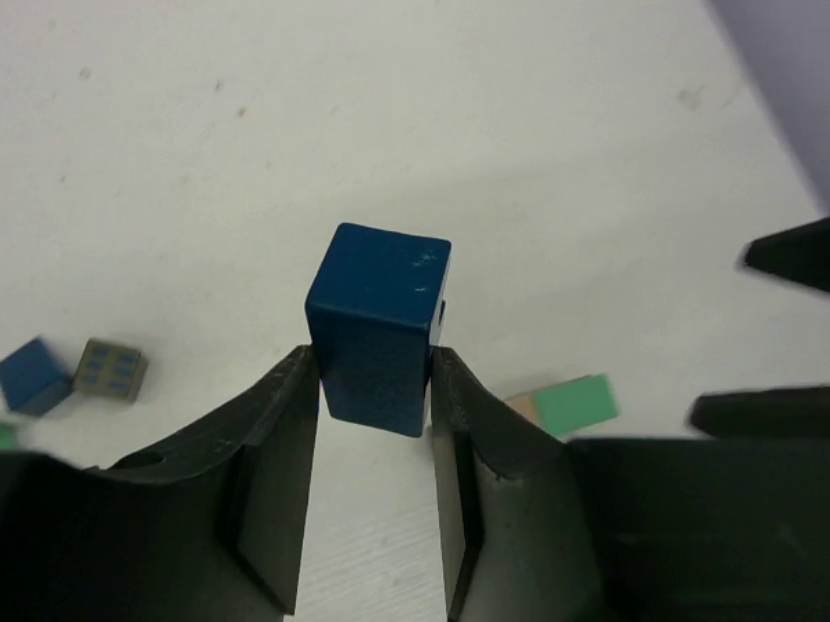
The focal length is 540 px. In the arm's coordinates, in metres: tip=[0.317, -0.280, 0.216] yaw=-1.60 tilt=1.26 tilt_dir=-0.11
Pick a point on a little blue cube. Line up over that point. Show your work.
Little blue cube: pixel (32, 376)
Spot straight below the gripper: (369, 384)
Error right in the image ≈ -0.149 m
Error up in the image ≈ 0.039 m
Image right, in the arm's axes = (cos(yaw), sin(yaw)) = (cos(-1.60), sin(-1.60)) = (-0.029, -1.000)
Image up, in the arm's axes = (-sin(yaw), cos(yaw)) = (1.000, -0.029)
Move = error right · image right + error up · image up = -0.149 · (-0.029, -1.000) + 0.039 · (1.000, -0.029) = (0.043, 0.148) m
New position = tip + move = (0.317, -0.280) + (0.043, 0.148) = (0.360, -0.132) m
Distance to move = √(0.043² + 0.148²) = 0.154 m
Lined up to begin with (within 0.02 m)? 0.154 ≥ 0.02, so no
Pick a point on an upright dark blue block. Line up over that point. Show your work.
Upright dark blue block: pixel (379, 322)
Spot straight below the gripper: (369, 384)
Error right in the image ≈ -0.006 m
Error up in the image ≈ 0.004 m
Image right, in the arm's axes = (cos(yaw), sin(yaw)) = (cos(-1.60), sin(-1.60)) = (-0.029, -1.000)
Image up, in the arm's axes = (-sin(yaw), cos(yaw)) = (1.000, -0.029)
Move = error right · image right + error up · image up = -0.006 · (-0.029, -1.000) + 0.004 · (1.000, -0.029) = (0.004, 0.006) m
New position = tip + move = (0.317, -0.280) + (0.004, 0.006) = (0.321, -0.274) m
Distance to move = √(0.004² + 0.006²) = 0.007 m
Lined up to begin with (within 0.02 m)? 0.007 < 0.02, so yes
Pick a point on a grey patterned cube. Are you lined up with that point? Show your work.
Grey patterned cube: pixel (110, 369)
Spot straight below the gripper: (369, 384)
Error right in the image ≈ -0.109 m
Error up in the image ≈ 0.044 m
Image right, in the arm's axes = (cos(yaw), sin(yaw)) = (cos(-1.60), sin(-1.60)) = (-0.029, -1.000)
Image up, in the arm's axes = (-sin(yaw), cos(yaw)) = (1.000, -0.029)
Move = error right · image right + error up · image up = -0.109 · (-0.029, -1.000) + 0.044 · (1.000, -0.029) = (0.047, 0.108) m
New position = tip + move = (0.317, -0.280) + (0.047, 0.108) = (0.364, -0.172) m
Distance to move = √(0.047² + 0.108²) = 0.118 m
Lined up (within 0.02 m)? 0.118 ≥ 0.02, so no
